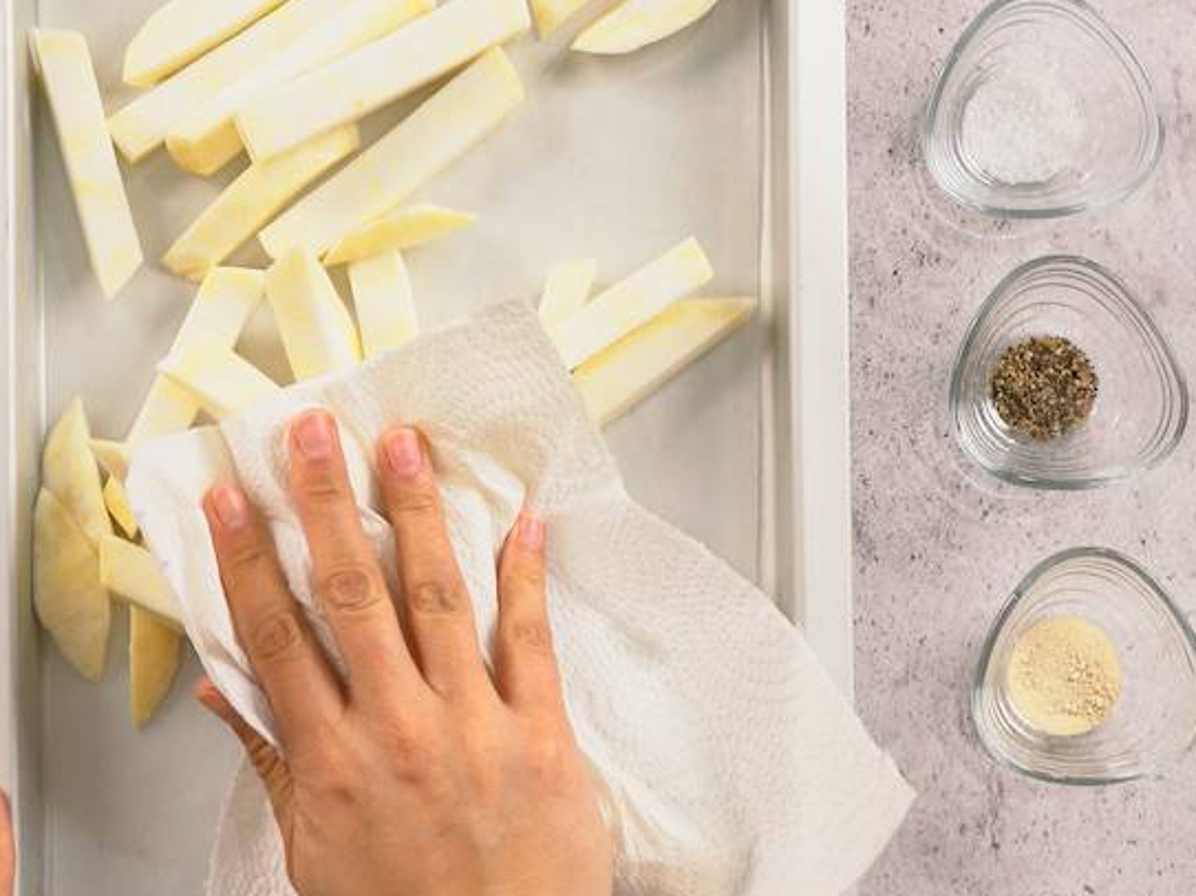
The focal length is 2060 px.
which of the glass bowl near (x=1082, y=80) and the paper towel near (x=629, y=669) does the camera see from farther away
the glass bowl
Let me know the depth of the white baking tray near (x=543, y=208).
0.602 m
